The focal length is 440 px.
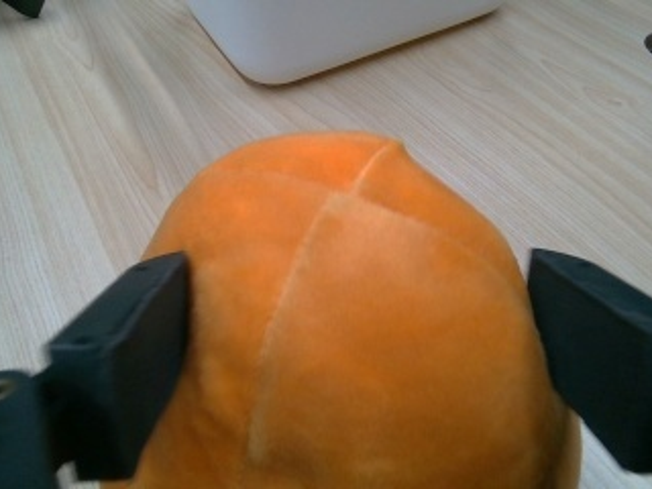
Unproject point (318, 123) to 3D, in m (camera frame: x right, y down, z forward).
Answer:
(-0.005, -0.081, 0.296)

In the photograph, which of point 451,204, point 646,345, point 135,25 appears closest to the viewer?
point 646,345

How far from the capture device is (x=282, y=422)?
2.97 inches

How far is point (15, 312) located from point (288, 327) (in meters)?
0.204

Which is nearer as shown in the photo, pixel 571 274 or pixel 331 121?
pixel 571 274

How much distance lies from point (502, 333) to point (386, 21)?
295 millimetres

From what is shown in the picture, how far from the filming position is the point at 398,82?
320 mm

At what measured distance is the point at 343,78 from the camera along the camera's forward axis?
32.4 centimetres

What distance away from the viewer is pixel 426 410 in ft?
0.248

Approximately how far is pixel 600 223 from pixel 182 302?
24.4 cm

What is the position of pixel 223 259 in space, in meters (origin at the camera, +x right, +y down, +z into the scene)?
(-0.021, 0.003, 0.089)

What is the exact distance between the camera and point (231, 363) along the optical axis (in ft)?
0.262

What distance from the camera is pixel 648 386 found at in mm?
65

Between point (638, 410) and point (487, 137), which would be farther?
point (487, 137)

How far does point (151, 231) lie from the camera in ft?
0.802

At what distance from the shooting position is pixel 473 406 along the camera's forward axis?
7.7 centimetres

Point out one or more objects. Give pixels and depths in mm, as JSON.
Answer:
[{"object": "ball", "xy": [347, 327], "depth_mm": 78}, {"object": "bin", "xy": [337, 31], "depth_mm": 301}]

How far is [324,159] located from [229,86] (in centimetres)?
25.5
